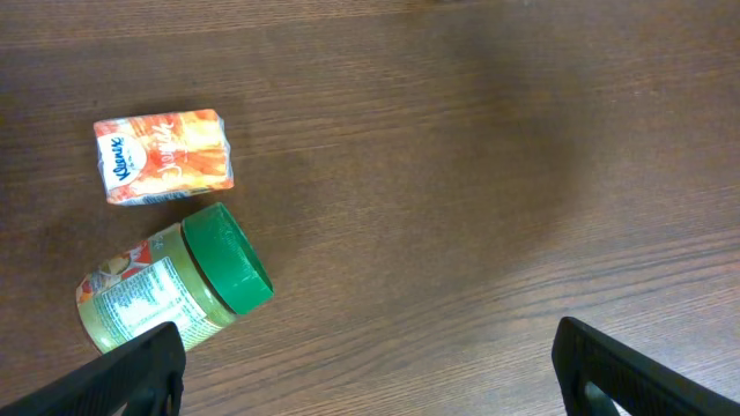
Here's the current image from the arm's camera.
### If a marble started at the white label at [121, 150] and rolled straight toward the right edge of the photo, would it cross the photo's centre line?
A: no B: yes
B

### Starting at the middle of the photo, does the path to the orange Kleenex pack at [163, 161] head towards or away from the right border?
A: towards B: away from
B

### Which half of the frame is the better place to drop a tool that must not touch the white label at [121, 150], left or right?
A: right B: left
A

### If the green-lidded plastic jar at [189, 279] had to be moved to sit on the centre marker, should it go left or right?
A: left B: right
B

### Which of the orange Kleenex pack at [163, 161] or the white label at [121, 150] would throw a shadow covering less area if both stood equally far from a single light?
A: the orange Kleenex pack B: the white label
B

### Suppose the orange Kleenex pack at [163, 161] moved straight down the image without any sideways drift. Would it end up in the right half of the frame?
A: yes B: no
B

